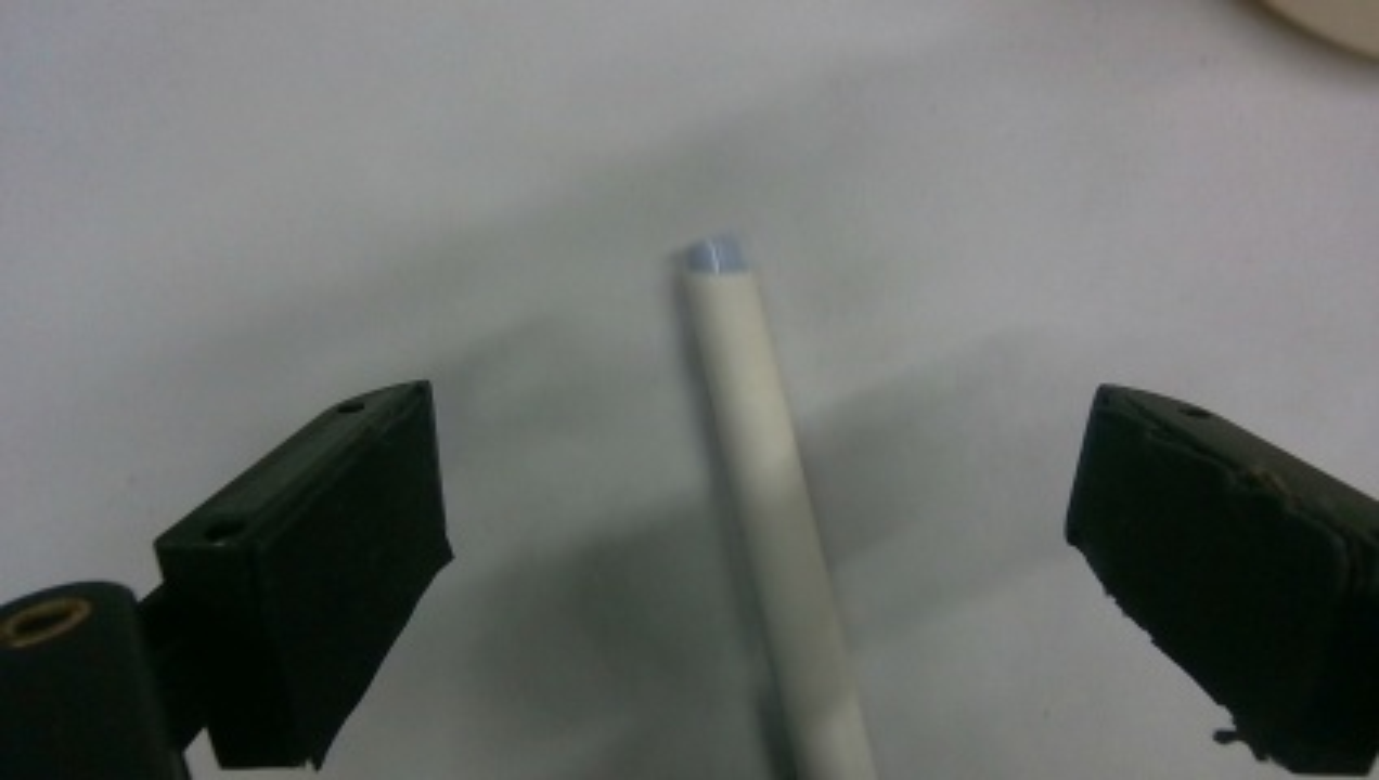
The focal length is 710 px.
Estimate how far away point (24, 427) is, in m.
0.138
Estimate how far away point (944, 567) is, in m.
0.127
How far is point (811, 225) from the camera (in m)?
0.138
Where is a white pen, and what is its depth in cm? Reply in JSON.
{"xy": [765, 489], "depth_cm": 12.9}
